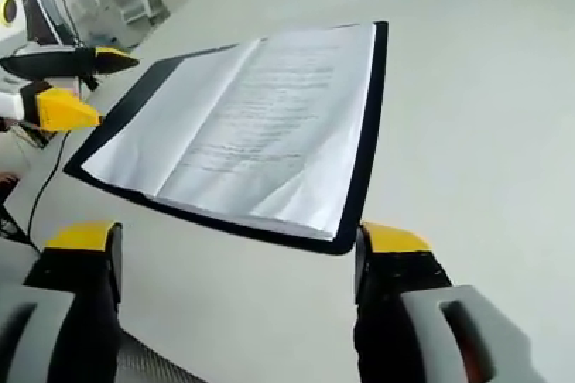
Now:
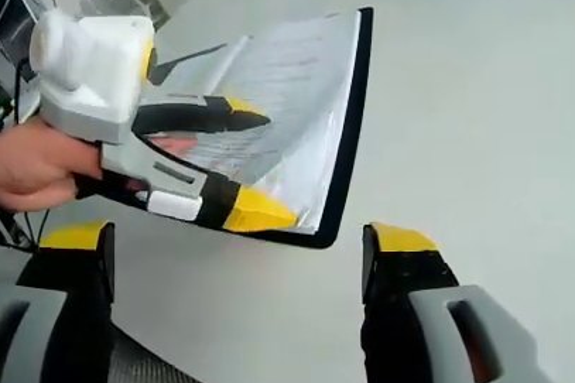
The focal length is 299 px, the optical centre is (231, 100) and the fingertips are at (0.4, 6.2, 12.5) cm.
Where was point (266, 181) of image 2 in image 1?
[285, 187]
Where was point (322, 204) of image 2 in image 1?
[340, 211]
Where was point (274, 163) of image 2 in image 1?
[293, 168]
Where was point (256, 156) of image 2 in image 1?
[273, 158]
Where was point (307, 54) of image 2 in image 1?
[323, 62]
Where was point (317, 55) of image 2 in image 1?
[334, 64]
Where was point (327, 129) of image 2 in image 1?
[347, 137]
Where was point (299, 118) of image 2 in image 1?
[317, 124]
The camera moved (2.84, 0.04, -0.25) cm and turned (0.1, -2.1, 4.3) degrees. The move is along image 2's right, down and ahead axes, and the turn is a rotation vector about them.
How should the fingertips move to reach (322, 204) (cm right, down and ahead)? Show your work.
Same point in image 1: (340, 211)
Lens distortion: too large to triangulate
Depth by eye ≈ 19.5 cm
Right of the camera ≈ 6.4 cm
Down from the camera ≈ 7.3 cm
From the fingertips = (right, down, depth) - fingertips = (6.4, 7.3, 19.5) - (0.4, 6.2, 12.5) = (6.0, 1.1, 7.0) cm
Between the fingers? no
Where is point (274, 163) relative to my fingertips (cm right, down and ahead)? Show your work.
Same point in image 1: (293, 168)
Lens distortion: small
With the camera's turn undone = (293, 168) rotated by (-0.1, 2.1, -4.3) degrees = (310, 164)
Disparity in x = 310 - 274 = 36 px
Pixels from centre = 310 - 231 = 79 px
Depth = (focal length * move right - pixels from centre * move ahead) / disparity = (299 * 2.84 - 79 * (-0.25)) / 36 = (849.16 - (-19.75)) / 36 = 868.91 / 36 = 24.1 cm
Right of the camera ≈ 3.6 cm
Down from the camera ≈ 5.2 cm
From the fingertips = (right, down, depth) - fingertips = (3.6, 5.2, 24.1) - (0.4, 6.2, 12.5) = (3.2, -1.0, 11.6) cm
Between the fingers? no
